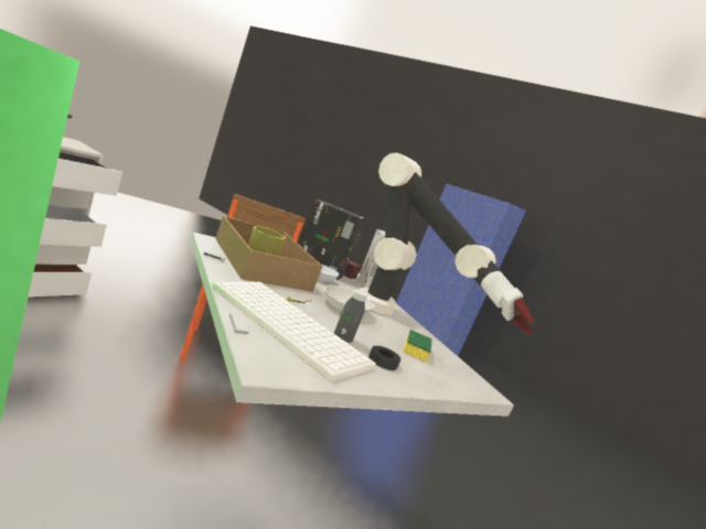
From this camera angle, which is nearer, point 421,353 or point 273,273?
point 421,353

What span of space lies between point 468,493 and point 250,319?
170.8 centimetres

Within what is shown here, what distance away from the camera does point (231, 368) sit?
652 millimetres

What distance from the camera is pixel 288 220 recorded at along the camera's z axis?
242.8cm

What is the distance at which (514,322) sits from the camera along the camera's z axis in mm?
1037

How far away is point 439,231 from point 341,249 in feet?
1.051

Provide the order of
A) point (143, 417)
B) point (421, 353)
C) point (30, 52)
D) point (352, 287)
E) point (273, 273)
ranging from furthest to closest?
point (143, 417), point (352, 287), point (273, 273), point (421, 353), point (30, 52)

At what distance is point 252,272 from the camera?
3.305 ft

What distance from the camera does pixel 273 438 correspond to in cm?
185.3

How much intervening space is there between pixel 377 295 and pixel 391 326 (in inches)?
4.20

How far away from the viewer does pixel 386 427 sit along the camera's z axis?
2272 mm

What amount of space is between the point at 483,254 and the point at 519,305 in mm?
170

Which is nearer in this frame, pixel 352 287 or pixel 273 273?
pixel 273 273

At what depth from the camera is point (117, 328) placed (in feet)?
7.256

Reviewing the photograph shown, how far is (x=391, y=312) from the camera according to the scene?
1.156m

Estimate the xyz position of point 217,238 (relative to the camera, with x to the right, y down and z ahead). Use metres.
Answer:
(-0.394, -0.076, 1.223)

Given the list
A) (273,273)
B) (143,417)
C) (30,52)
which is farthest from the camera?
(143,417)

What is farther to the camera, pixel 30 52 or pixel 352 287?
pixel 352 287

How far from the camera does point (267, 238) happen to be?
107.6cm

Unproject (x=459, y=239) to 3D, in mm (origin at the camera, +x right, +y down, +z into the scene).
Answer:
(280, -65, 1104)

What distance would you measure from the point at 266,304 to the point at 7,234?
461 millimetres

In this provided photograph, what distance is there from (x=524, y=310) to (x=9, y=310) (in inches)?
45.06

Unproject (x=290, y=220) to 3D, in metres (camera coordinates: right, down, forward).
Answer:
(-0.361, -0.252, 2.430)
